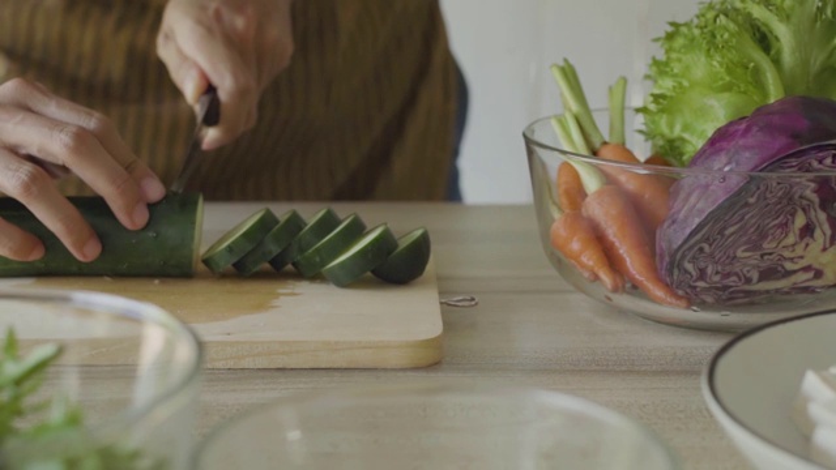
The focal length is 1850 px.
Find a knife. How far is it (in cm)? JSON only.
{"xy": [193, 146], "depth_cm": 134.6}
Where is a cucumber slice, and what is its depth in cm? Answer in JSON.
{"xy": [239, 240], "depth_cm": 122.6}
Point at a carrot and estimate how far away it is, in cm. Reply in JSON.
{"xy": [615, 146], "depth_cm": 121.2}
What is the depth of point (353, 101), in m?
1.779
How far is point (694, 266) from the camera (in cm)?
108.5
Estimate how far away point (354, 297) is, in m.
1.193
